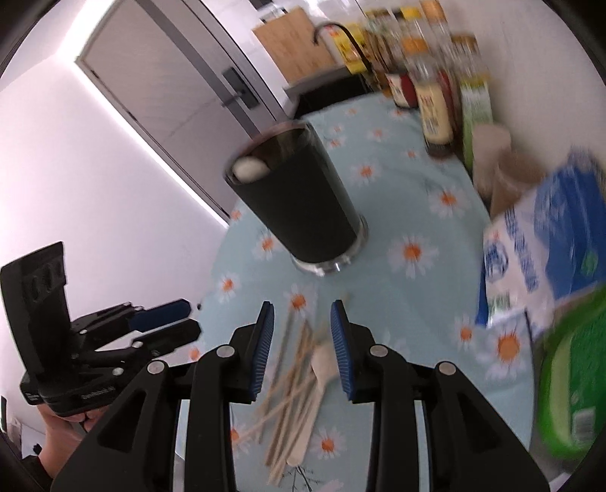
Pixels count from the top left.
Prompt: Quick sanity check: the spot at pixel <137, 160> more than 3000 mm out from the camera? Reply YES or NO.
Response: NO

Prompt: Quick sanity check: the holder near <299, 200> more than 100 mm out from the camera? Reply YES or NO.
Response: YES

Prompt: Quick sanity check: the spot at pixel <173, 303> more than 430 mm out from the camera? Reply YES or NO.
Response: NO

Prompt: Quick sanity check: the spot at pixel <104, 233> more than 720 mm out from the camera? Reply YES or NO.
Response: YES

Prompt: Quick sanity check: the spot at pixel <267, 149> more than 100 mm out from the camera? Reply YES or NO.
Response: YES

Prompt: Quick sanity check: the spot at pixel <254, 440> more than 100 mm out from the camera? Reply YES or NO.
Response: YES

